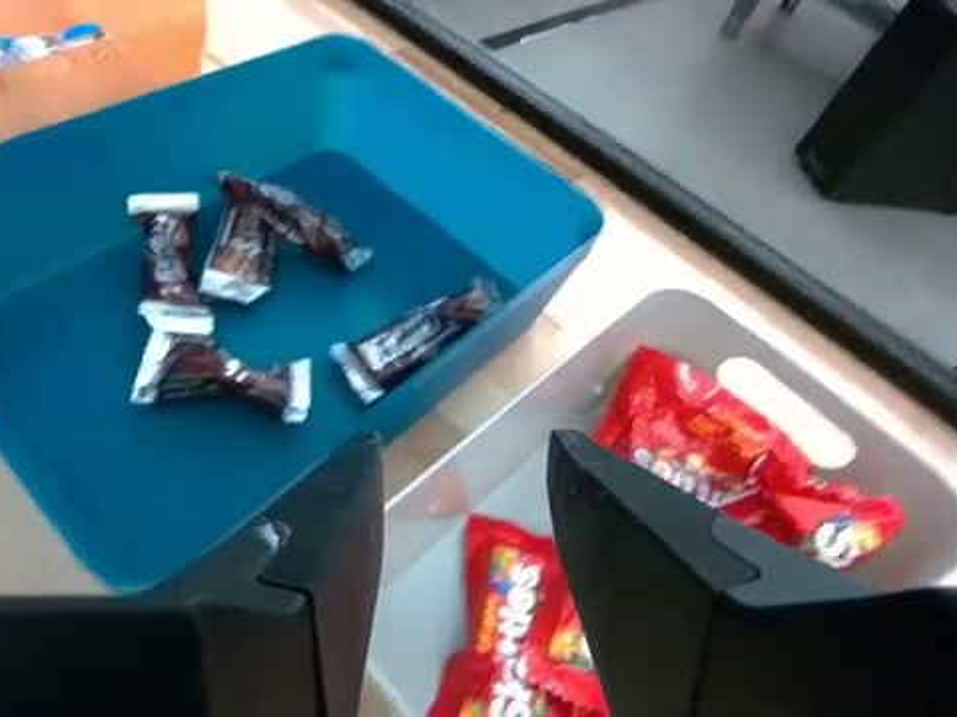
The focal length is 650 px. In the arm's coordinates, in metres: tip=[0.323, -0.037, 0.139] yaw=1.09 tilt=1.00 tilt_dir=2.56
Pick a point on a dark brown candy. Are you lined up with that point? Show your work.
Dark brown candy: pixel (377, 361)
Going straight down, the gripper lands at: (386, 655)
Error right in the image ≈ -0.010 m
Error up in the image ≈ 0.122 m
Image right, in the arm's axes = (cos(yaw), sin(yaw)) = (cos(1.09), sin(1.09)) = (0.462, 0.887)
Image up, in the arm's axes = (-sin(yaw), cos(yaw)) = (-0.887, 0.462)
Move = error right * image right + error up * image up = -0.010 * (0.462, 0.887) + 0.122 * (-0.887, 0.462) = (-0.113, 0.047) m
Target = tip + move = (0.323, -0.037) + (-0.113, 0.047) = (0.210, 0.010) m
Distance to move = sqrt((-0.113)^2 + 0.047^2) = 0.122 m
Lined up (within 0.02 m)? 0.122 >= 0.02, so no
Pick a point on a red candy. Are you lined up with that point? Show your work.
Red candy: pixel (678, 427)
Going straight down, the gripper lands at: (386, 655)
Error right in the image ≈ 0.114 m
Error up in the image ≈ 0.086 m
Image right, in the arm's axes = (cos(yaw), sin(yaw)) = (cos(1.09), sin(1.09)) = (0.462, 0.887)
Image up, in the arm's axes = (-sin(yaw), cos(yaw)) = (-0.887, 0.462)
Move = error right * image right + error up * image up = 0.114 * (0.462, 0.887) + 0.086 * (-0.887, 0.462) = (-0.024, 0.141) m
Target = tip + move = (0.323, -0.037) + (-0.024, 0.141) = (0.299, 0.104) m
Distance to move = sqrt((-0.024)^2 + 0.141^2) = 0.143 m
Lined up (within 0.02 m)? 0.143 >= 0.02, so no
